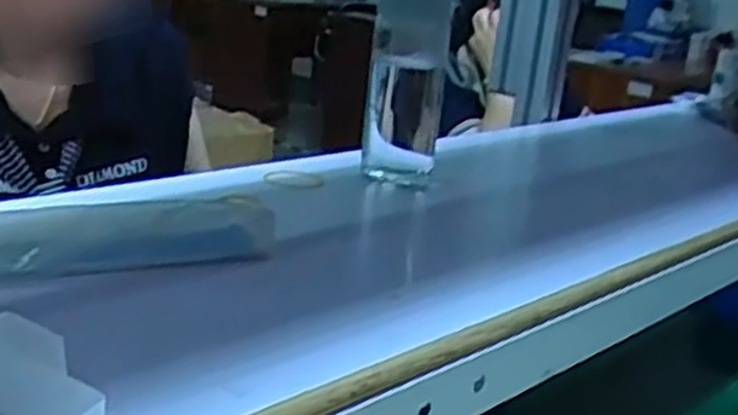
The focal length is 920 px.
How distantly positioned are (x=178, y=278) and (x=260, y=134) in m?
2.21

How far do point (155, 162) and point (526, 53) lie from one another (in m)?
0.45

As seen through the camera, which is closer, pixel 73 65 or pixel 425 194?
pixel 425 194

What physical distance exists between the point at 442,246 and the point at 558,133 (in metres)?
0.19

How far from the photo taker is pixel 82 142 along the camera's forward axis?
0.99m

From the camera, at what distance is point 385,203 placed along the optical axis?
733 millimetres

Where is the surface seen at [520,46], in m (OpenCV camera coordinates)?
(0.180, -0.191, 1.102)

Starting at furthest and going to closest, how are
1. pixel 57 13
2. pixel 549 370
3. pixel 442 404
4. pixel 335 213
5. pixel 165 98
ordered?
pixel 165 98
pixel 57 13
pixel 335 213
pixel 549 370
pixel 442 404

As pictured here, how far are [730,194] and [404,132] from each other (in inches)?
19.04

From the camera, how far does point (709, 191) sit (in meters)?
1.05

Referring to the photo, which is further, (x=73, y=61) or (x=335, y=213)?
(x=73, y=61)

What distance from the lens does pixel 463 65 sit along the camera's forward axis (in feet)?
5.66

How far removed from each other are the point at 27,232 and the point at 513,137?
0.69 m

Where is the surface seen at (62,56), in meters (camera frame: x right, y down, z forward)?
(-0.325, -0.160, 0.970)

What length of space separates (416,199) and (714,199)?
43.8cm

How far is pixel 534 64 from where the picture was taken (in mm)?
1091

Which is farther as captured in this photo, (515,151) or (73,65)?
(515,151)

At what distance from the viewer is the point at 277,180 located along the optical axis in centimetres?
70.9

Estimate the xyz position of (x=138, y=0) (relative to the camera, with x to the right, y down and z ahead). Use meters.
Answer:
(-0.253, -0.227, 1.006)

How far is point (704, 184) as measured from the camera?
1.06m

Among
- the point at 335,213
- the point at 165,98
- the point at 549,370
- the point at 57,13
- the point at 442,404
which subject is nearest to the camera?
the point at 442,404

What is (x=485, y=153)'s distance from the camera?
1083 mm

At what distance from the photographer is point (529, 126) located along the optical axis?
1.08 meters
